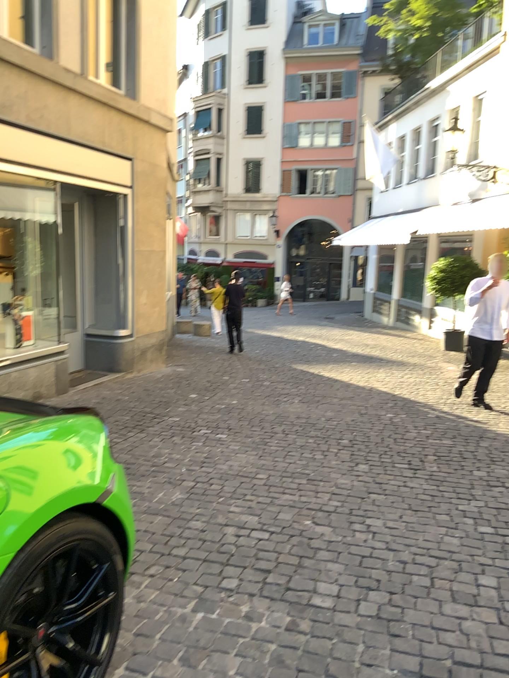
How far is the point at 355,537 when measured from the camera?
3.16 m

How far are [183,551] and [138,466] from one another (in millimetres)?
1235

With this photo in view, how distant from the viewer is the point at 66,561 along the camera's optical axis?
172 centimetres

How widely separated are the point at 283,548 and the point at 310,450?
1602mm

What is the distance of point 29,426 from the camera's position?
1.82 metres

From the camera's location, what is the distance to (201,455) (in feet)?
14.2

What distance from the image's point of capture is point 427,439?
4.86 meters

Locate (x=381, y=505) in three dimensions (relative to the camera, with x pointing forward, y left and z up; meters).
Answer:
(3.65, -0.83, -1.13)

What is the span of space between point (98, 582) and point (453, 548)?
77.4 inches

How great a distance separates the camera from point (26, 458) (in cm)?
156

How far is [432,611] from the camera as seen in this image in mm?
2434

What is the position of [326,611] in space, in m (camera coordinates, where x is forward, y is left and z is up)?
(2.42, -0.31, -1.20)

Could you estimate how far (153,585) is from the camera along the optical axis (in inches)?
102

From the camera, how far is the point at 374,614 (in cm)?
241

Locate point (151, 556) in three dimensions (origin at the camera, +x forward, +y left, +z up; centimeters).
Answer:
(285, 52, -113)
